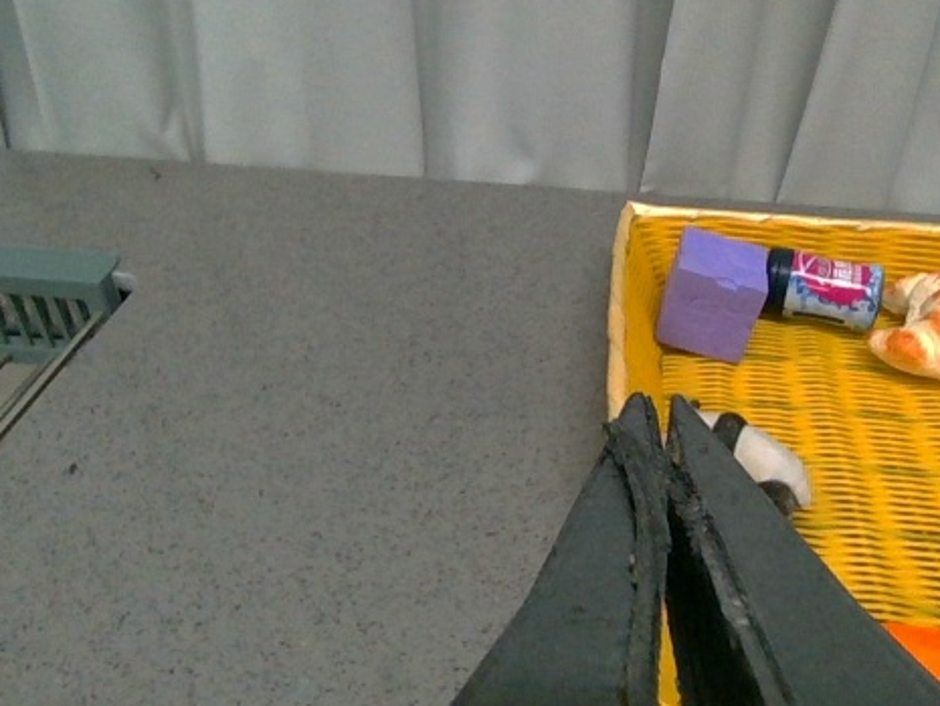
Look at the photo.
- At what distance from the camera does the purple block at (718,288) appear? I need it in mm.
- 506 mm.
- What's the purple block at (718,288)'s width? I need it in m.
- 0.061 m.
